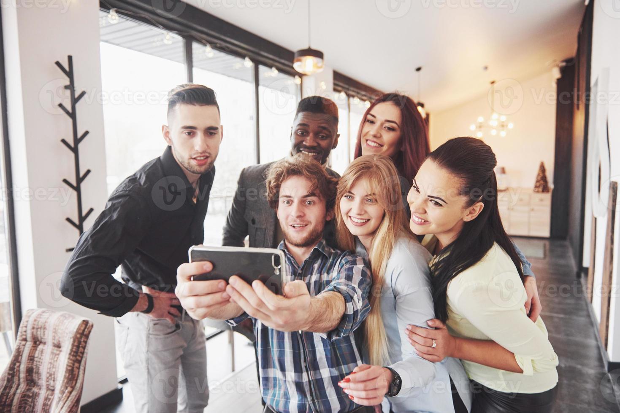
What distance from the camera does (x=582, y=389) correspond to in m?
2.88

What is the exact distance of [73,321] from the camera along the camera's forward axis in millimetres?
1655

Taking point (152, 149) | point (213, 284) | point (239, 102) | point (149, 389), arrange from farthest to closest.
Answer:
1. point (239, 102)
2. point (152, 149)
3. point (149, 389)
4. point (213, 284)

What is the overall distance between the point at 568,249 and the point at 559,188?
6.59 feet

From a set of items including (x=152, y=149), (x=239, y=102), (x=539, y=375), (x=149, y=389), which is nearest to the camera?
(x=539, y=375)

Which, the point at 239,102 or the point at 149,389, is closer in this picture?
the point at 149,389

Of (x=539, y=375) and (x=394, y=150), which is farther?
(x=394, y=150)

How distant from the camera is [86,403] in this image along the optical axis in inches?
102

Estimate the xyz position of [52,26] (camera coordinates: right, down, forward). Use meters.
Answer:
(-1.57, -1.10, 2.29)

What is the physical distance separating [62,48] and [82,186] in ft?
2.86

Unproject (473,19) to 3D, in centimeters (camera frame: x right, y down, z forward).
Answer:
(215, -246, 491)

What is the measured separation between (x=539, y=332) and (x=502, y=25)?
5656mm

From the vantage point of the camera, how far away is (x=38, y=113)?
2.23m

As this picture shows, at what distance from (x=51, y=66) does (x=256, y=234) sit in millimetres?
1684

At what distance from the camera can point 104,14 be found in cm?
288

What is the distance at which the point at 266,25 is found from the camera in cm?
430

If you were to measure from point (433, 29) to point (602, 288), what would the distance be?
3691 mm

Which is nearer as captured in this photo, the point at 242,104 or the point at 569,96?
the point at 242,104

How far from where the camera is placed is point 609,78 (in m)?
3.38

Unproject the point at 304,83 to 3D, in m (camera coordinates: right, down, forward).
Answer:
(-0.08, -1.90, 5.79)

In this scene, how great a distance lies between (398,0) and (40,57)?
3463 mm

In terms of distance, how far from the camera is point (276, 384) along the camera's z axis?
52.0 inches

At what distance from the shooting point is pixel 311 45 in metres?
5.02
